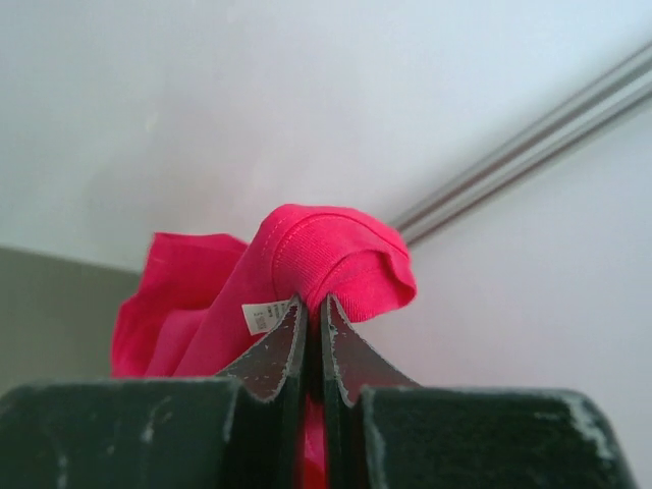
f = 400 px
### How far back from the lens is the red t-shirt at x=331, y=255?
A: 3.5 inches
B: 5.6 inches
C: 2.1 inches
B

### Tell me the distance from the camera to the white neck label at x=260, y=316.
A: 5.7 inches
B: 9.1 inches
A

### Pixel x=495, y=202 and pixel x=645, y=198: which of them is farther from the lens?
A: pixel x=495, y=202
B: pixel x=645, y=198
A

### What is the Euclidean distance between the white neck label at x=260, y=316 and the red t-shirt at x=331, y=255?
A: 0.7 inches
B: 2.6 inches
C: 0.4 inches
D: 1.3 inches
D

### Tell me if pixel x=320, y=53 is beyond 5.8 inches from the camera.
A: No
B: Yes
B

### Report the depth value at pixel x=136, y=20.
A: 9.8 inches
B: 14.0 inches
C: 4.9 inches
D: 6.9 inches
A

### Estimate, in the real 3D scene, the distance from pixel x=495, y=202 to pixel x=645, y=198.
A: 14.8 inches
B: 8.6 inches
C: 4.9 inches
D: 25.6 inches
C

